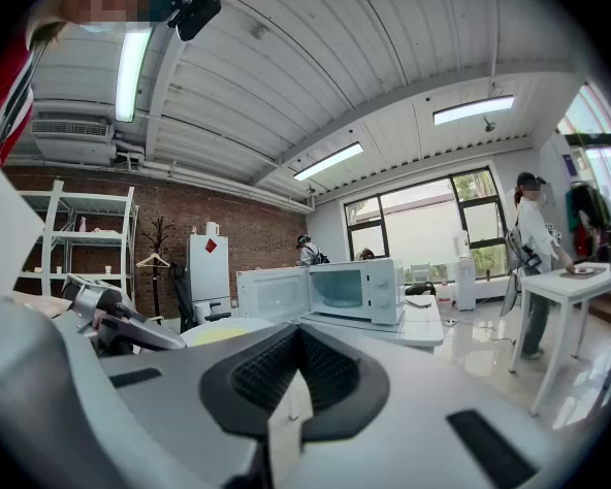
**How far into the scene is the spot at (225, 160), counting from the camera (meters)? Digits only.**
2.20

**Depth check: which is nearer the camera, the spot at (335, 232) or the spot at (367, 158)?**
spot at (367, 158)

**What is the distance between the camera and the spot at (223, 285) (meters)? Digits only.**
1.78

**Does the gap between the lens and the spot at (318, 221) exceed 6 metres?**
No

